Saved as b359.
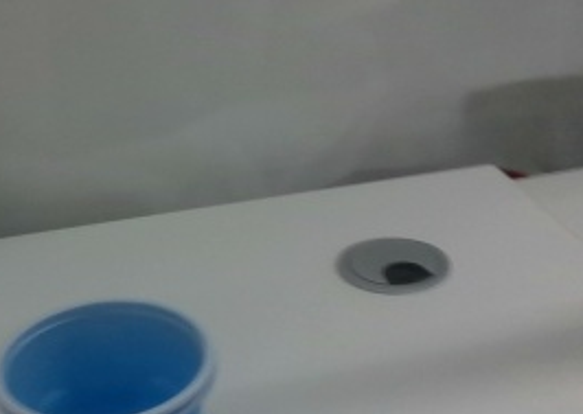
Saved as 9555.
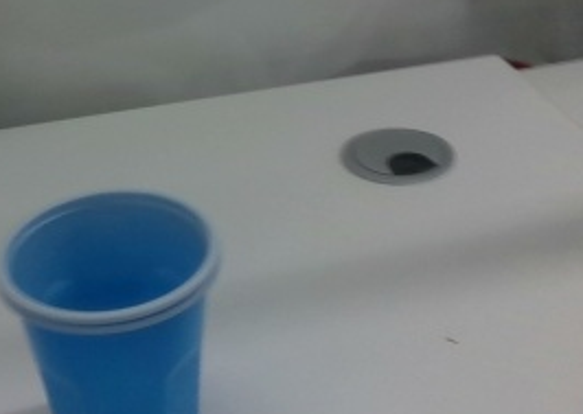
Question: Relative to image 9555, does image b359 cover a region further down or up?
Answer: up

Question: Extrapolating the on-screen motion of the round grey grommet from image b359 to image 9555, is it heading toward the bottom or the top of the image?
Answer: the top

